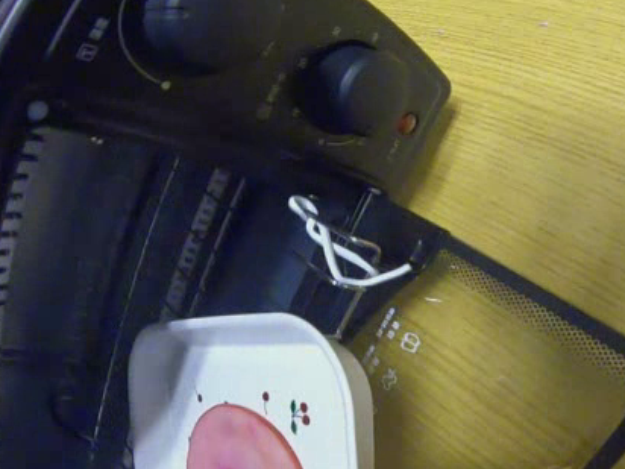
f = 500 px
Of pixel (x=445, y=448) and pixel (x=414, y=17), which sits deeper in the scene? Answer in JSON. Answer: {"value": "pixel (x=414, y=17)"}
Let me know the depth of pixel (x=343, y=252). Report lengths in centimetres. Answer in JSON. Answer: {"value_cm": 18.7}
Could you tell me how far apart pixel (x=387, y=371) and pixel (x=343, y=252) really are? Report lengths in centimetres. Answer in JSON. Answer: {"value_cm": 9.4}
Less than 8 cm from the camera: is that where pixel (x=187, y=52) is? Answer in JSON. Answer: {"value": false}
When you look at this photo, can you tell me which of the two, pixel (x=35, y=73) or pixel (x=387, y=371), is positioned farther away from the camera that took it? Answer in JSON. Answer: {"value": "pixel (x=387, y=371)"}
